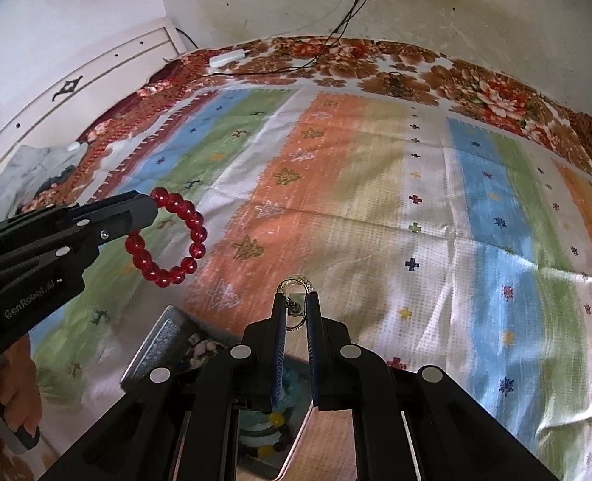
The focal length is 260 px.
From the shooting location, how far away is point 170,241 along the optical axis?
0.32m

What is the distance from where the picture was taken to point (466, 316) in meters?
0.23

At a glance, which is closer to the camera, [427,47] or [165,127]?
[165,127]

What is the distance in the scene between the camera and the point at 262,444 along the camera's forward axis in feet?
0.57

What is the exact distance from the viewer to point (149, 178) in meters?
0.42

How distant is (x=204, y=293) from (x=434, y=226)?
29.2cm

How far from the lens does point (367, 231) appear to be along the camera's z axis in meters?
0.31

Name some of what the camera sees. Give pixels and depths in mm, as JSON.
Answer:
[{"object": "shallow grey metal tray", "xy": [160, 344], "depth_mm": 191}]

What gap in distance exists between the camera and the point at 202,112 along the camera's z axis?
1.889 ft

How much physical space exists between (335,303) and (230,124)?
44.3 cm

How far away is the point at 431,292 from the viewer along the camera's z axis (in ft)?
0.83

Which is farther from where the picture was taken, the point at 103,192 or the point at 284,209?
the point at 103,192

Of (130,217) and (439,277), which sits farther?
(439,277)

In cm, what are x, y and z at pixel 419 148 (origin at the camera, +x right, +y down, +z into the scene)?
(22.3, -16.8, 41.6)

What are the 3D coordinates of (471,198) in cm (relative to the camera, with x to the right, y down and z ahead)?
(26.9, -6.5, 33.1)

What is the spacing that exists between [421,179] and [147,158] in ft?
1.73

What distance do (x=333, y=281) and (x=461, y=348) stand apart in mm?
160

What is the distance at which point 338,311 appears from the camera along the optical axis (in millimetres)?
257
